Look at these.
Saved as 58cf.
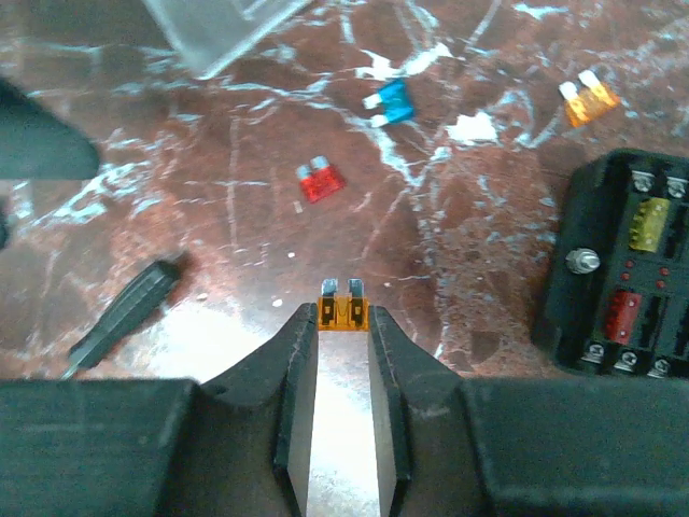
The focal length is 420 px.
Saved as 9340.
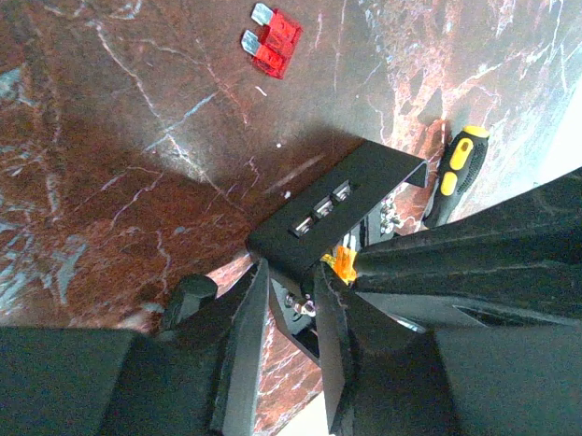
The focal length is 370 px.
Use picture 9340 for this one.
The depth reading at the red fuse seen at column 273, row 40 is 5 inches.
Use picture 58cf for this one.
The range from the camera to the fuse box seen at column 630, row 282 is 6 inches.
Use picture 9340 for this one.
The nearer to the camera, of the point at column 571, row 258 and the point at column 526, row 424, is the point at column 526, row 424.
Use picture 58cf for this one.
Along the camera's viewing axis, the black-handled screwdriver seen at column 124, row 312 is 8 inches out.
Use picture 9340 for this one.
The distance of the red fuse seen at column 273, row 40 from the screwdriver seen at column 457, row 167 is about 7 inches.
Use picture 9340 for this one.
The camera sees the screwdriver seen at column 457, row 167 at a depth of 10 inches.
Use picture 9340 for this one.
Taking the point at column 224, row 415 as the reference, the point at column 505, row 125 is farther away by 11 inches.
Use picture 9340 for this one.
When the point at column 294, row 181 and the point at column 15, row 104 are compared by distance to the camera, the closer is the point at column 15, row 104.
